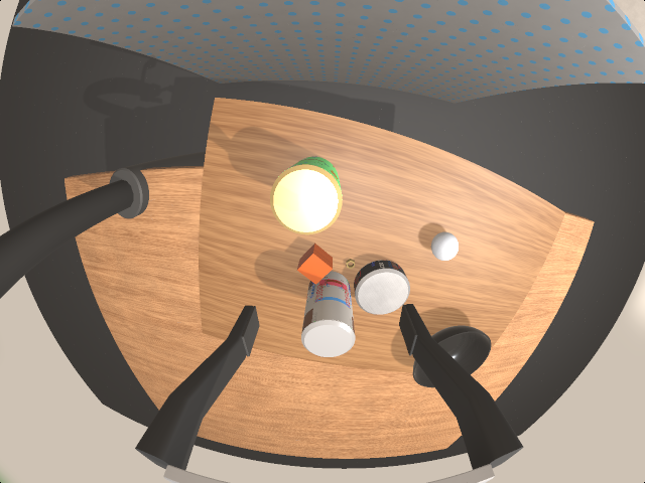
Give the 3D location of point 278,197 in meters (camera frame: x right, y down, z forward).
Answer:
(-0.039, -0.039, 0.219)

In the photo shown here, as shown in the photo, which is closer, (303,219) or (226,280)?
(303,219)

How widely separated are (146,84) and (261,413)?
1723mm

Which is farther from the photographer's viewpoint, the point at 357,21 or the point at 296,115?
the point at 357,21

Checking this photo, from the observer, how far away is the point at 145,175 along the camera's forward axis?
1.092 ft

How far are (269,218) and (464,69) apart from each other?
75.4 centimetres

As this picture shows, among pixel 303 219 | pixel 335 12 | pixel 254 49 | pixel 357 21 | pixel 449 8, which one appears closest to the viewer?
pixel 303 219

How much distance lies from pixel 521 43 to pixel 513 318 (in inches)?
23.95

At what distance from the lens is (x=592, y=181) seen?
1096 mm

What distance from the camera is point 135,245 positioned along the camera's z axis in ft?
1.26

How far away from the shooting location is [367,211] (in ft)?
1.14

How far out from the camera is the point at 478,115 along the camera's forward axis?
1.05 metres

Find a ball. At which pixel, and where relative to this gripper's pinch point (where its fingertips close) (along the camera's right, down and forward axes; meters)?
(444, 246), offset (0.167, -0.037, 0.184)

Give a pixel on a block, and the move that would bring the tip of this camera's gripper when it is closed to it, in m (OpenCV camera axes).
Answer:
(315,264), offset (-0.013, -0.012, 0.205)

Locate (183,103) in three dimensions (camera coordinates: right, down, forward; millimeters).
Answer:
(-759, -759, 1079)

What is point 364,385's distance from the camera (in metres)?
0.51

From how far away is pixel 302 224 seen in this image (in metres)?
0.23

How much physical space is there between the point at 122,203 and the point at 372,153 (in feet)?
1.26

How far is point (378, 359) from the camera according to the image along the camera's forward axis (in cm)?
46.6

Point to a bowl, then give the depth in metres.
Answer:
(460, 348), 0.445 metres

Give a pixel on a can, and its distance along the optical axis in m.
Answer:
(381,287), 0.354 m
